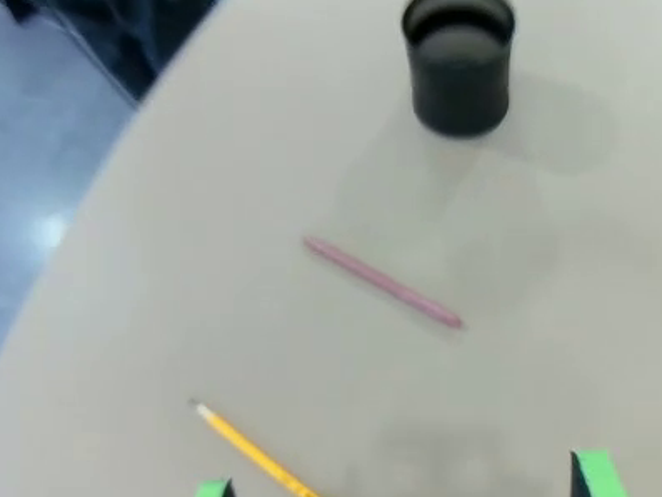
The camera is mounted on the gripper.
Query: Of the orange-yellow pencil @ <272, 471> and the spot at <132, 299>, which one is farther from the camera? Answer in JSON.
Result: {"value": "spot at <132, 299>"}
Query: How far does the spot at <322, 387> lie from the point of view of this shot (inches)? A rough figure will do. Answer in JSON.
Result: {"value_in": 18}
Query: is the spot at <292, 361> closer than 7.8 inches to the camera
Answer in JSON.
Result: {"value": false}
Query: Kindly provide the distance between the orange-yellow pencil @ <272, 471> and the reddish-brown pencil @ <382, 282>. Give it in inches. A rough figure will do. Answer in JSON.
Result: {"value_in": 6}
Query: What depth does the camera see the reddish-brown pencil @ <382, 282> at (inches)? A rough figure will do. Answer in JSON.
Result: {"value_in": 18}
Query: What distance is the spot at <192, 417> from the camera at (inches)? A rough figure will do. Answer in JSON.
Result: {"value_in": 18}
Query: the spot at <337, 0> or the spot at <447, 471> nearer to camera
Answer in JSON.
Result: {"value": "spot at <447, 471>"}
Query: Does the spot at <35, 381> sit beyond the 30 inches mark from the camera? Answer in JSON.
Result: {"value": false}
